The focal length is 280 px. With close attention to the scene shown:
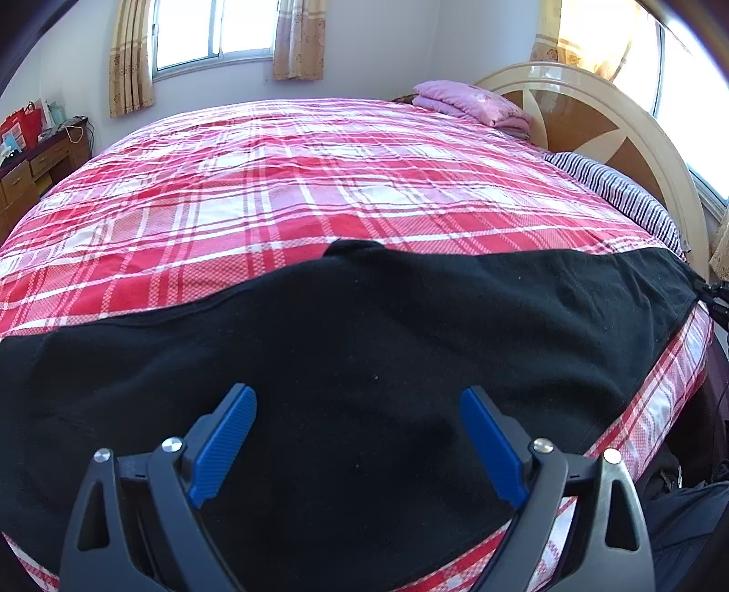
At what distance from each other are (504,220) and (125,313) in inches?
13.82

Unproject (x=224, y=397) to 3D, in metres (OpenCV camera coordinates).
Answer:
(-0.049, 0.032, 0.093)

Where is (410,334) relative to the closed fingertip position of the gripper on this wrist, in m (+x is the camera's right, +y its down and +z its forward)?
(0.027, -0.023, 0.005)

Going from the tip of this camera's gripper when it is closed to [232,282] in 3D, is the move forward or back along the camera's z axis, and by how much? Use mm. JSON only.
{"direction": "forward", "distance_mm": 31}

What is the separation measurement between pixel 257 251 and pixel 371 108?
3.170ft

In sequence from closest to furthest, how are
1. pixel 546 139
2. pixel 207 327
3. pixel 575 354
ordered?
pixel 207 327, pixel 575 354, pixel 546 139

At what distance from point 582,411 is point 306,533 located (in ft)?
0.55

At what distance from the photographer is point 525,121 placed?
96.4cm

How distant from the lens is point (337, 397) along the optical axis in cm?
11.3

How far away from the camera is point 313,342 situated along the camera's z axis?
12.4 cm

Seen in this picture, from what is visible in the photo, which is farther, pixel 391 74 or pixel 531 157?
pixel 391 74

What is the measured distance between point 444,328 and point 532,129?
5.223 feet

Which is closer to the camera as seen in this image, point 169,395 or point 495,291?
point 169,395

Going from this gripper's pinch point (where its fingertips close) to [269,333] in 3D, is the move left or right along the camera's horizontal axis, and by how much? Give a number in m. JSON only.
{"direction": "left", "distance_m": 0.038}

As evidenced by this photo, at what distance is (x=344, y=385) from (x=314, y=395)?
0.01 m

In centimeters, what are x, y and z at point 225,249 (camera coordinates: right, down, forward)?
(-9.2, -4.3, 17.8)

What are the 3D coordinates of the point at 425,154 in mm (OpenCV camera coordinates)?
(114, -258, 400)

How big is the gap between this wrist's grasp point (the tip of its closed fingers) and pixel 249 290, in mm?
69

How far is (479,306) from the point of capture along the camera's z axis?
0.15 meters

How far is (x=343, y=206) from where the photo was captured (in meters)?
0.24

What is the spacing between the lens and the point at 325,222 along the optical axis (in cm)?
21.1

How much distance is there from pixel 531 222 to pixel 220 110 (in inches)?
43.47

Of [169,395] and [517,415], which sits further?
[517,415]

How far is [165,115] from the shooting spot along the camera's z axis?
1333mm

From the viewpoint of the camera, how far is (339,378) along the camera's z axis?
0.387 feet

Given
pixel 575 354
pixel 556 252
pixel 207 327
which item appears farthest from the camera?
pixel 556 252

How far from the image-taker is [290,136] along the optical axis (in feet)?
1.36
